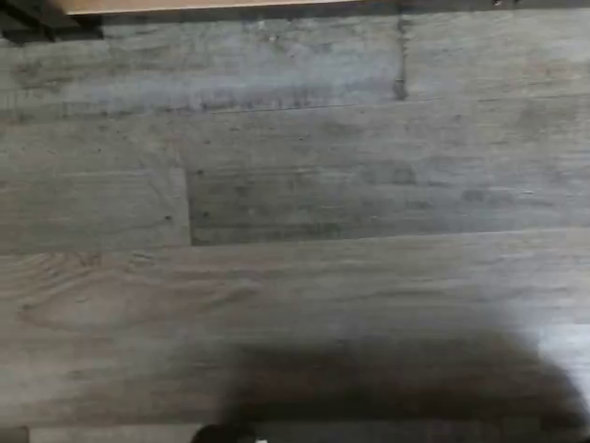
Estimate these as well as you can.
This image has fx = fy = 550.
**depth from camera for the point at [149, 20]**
60.2 cm.

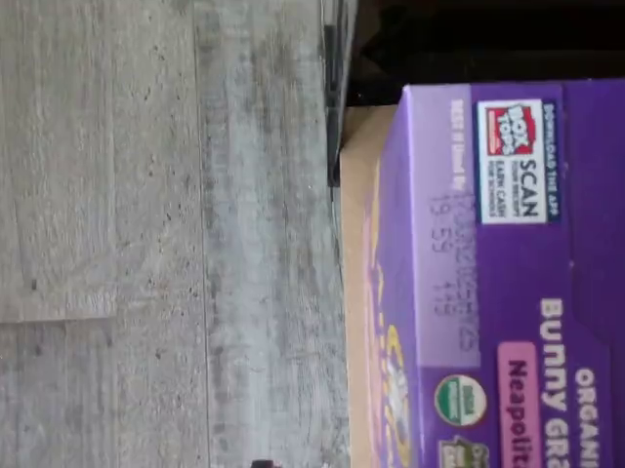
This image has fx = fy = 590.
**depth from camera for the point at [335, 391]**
38.5 cm.

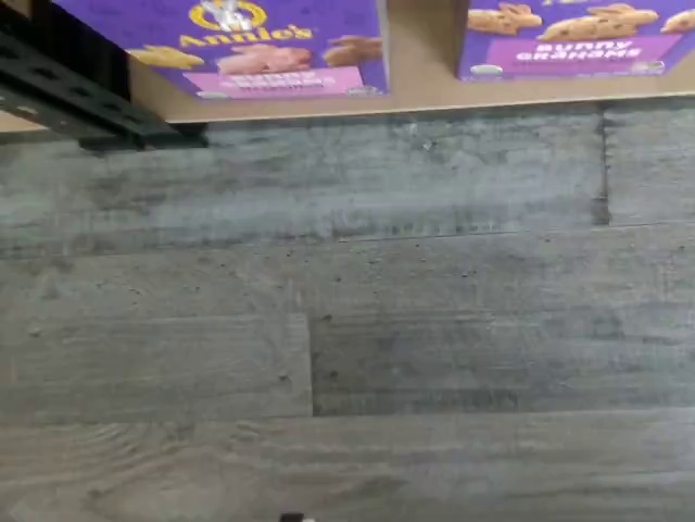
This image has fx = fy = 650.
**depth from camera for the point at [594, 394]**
51.3 cm.

